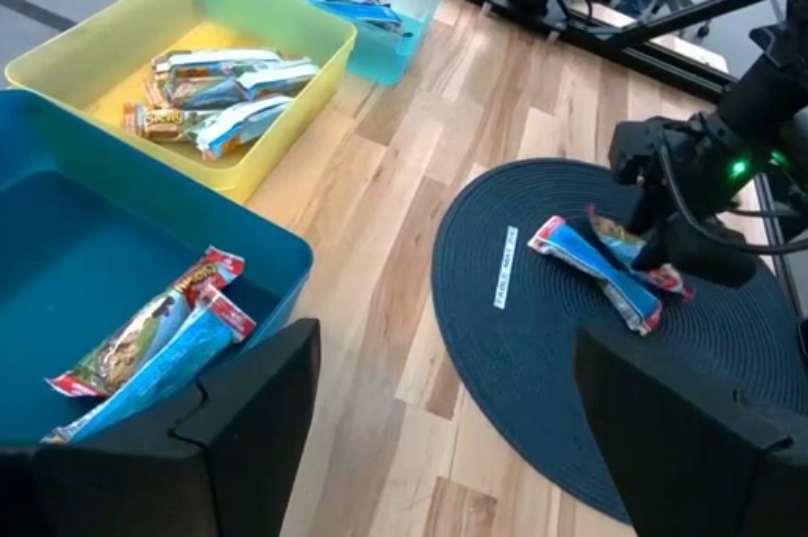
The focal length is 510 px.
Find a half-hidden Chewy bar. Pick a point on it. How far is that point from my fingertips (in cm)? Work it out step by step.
Where the fingertips would meet: pixel (458, 348), depth ≈ 11.0 cm
Half-hidden Chewy bar: pixel (555, 241), depth ≈ 46.7 cm
Forward = object depth - fingertip depth = 46.7 - 11.0 = 35.7 cm
Right of the fingertips ≈ 12.3 cm
Down from the fingertips ≈ -3.7 cm
Total distance = sqrt(forward^2 + right^2 + down^2) = sqrt(35.7^2 + 12.3^2 + (-3.7)^2) = 37.9 cm
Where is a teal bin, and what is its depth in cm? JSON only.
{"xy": [61, 225], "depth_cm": 37.1}
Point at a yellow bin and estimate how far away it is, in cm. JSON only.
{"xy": [194, 11], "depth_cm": 53.3}
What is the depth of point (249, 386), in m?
0.073
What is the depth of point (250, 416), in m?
0.070
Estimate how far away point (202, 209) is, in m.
0.359
